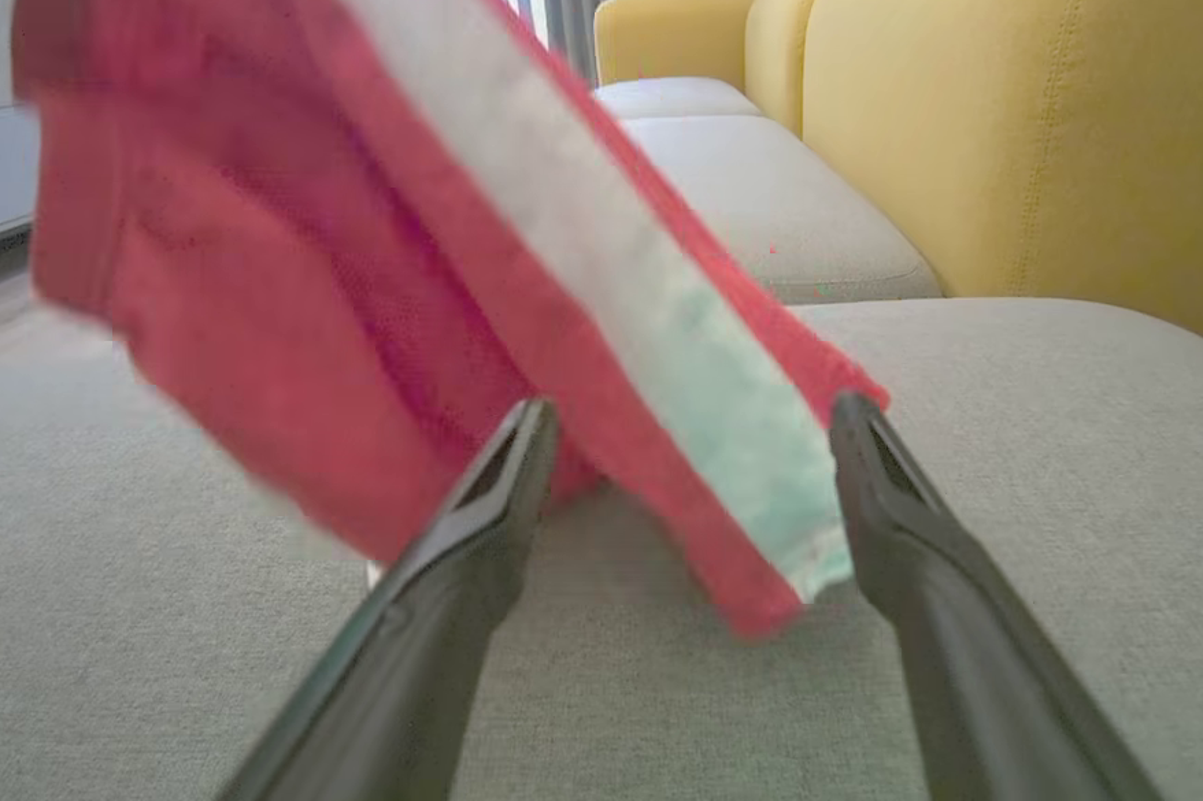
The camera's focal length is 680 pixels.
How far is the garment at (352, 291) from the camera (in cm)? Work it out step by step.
Physical size ≈ 13.5 cm
Endpoints: (205, 427), (579, 82)
Size in the image = √((579 − 205)² + (427 − 82)²) = 509 px
Distance from the camera = focal length × physical size ÷ size in the image = 680 × 13.5 ÷ 509 = 18.0 cm
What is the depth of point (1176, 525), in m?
0.268
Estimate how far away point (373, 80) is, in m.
0.167
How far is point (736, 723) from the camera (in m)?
0.204
